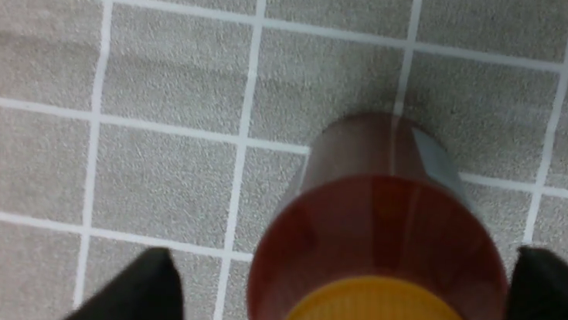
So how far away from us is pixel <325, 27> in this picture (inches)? 8.8 inches
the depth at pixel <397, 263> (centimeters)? 11.2 centimeters
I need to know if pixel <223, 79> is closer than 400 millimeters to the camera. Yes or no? yes
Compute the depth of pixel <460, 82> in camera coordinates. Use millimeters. 221 millimeters
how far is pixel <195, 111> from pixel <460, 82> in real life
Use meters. 0.088 meters
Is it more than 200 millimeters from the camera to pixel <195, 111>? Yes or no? yes
